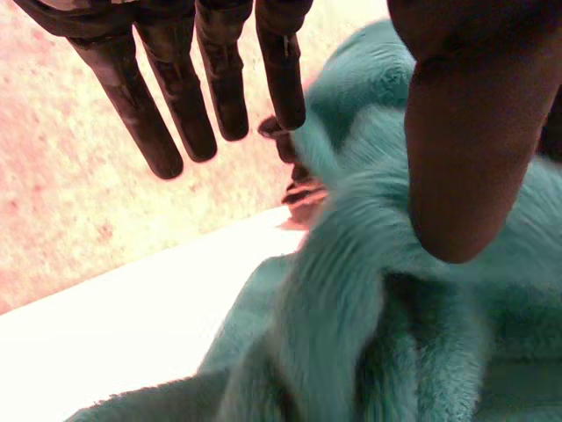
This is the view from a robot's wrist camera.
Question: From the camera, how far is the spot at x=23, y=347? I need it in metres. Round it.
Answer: about 0.34 meters

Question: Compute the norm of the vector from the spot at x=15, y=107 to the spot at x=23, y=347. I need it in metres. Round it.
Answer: about 0.37 meters

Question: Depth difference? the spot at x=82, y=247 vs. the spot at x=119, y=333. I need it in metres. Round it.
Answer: about 0.25 meters

